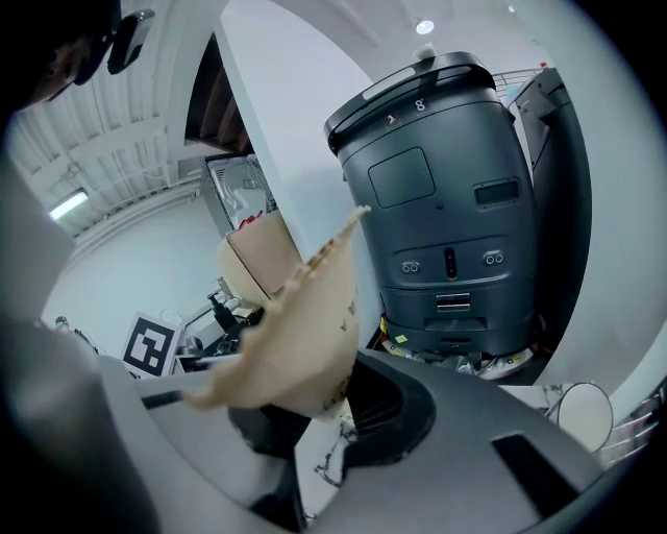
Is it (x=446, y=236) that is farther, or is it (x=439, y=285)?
(x=439, y=285)

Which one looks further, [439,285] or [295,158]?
[295,158]

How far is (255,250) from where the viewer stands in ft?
1.703

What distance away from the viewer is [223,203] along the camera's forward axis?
3.454ft

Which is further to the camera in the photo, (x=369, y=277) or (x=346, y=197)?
(x=369, y=277)

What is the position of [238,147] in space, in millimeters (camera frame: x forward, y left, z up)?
(1542, 1248, 1550)

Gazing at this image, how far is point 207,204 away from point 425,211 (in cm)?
184.6

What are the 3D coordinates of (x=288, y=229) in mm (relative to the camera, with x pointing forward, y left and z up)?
(614, 189, 153)

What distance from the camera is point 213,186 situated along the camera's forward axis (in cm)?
101.1

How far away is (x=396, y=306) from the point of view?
564mm

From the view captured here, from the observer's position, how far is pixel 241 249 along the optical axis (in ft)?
1.593

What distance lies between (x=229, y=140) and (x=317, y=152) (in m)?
1.838

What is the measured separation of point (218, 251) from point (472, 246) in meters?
0.917

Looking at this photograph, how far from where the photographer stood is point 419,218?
0.372 metres

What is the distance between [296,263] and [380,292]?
1.191 ft

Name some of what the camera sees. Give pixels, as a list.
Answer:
- beige paper packet (296, 328)

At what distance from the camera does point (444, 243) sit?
361mm

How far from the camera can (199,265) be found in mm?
2148
